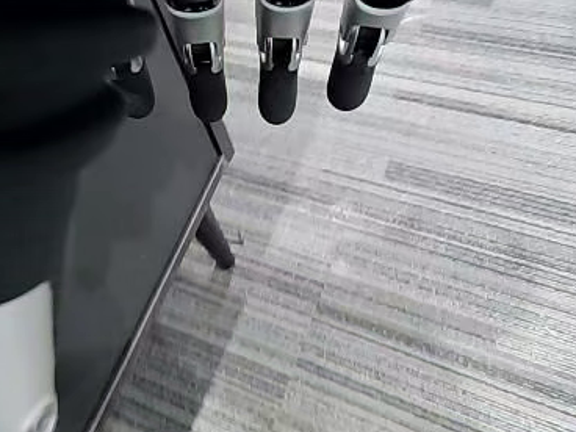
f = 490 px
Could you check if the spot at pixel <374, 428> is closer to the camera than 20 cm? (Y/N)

N

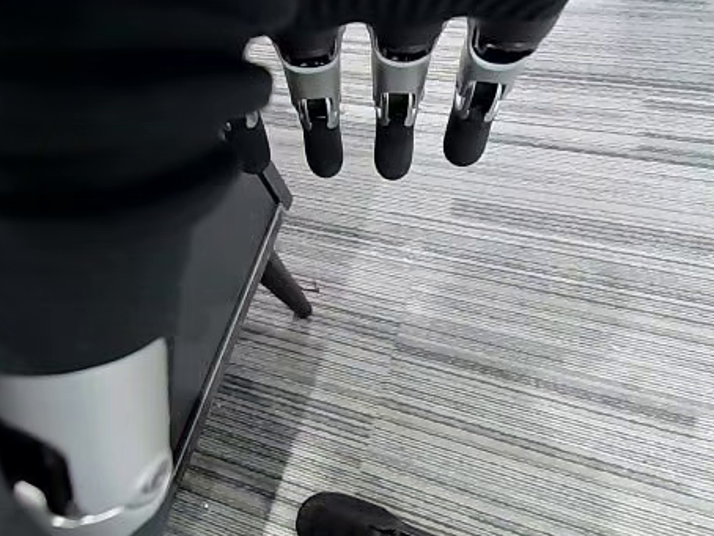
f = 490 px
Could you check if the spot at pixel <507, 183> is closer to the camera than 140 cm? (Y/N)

Y

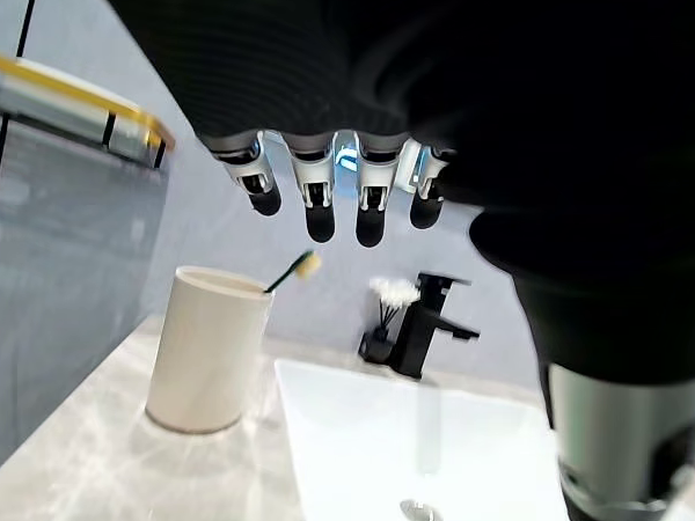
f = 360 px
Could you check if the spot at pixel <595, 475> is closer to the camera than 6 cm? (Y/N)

N

